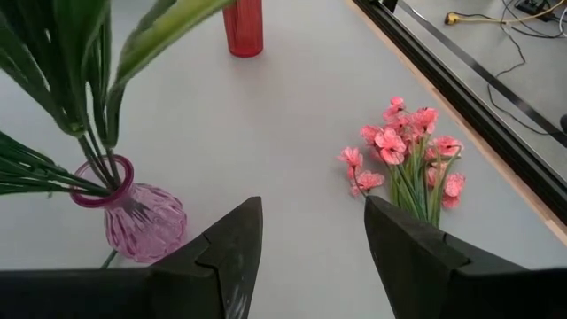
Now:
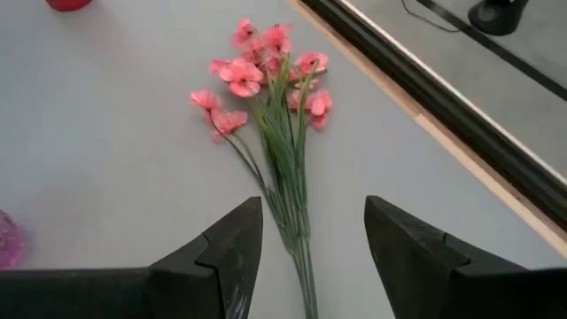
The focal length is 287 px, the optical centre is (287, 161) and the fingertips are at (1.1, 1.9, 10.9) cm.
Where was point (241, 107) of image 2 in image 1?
[379, 171]
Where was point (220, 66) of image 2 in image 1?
[374, 132]
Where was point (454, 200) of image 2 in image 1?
out of view
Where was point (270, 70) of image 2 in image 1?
[411, 145]
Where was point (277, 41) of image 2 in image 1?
[426, 122]
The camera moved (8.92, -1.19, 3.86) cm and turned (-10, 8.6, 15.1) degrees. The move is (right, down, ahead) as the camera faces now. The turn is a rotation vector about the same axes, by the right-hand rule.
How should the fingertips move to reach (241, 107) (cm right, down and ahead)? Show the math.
Match in image 1: (379, 171)
Lens distortion: small
Without the rotation = (379, 171) rotated by (10, -8.6, -15.1) degrees = (328, 103)
Shift in x = 328 - 241 = 87 px
Pixels from centre = 328 - 287 = 41 px
Depth = (focal length * move right - pixels from centre * move ahead) / shift = (287 * 8.92 - 41 * 3.86) / 87 = (2560.04 - 158.26) / 87 = 2401.78 / 87 = 27.6 cm
Right of the camera = (x - centre x) * depth / focal length = (241 - 287) * 27.6 / 287 = -4.4 cm
Down from the camera = (y - centre y) * depth / focal length = (107 - 161) * 27.6 / 287 = -5.2 cm
From the fingertips = (right, down, depth) - fingertips = (-4.4, -5.2, 27.6) - (1.1, 1.9, 10.9) = (-5.5, -7.1, 16.7) cm
Between the fingers? no
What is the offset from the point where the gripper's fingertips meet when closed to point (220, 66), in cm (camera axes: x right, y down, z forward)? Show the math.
Match in image 1: (374, 132)
Lens distortion: small
Without the rotation = (374, 132) rotated by (10, -8.6, -15.1) degrees = (314, 66)
Shift in x = 314 - 220 = 94 px
Pixels from centre = 314 - 287 = 27 px
Depth = (focal length * move right - pixels from centre * move ahead) / shift = (287 * 8.92 - 27 * 3.86) / 94 = (2560.04 - 104.22) / 94 = 2455.82 / 94 = 26.1 cm
Right of the camera ≈ -6.2 cm
Down from the camera ≈ -8.8 cm
From the fingertips = (right, down, depth) - fingertips = (-6.2, -8.8, 26.1) - (1.1, 1.9, 10.9) = (-7.3, -10.7, 15.2) cm
Between the fingers? no
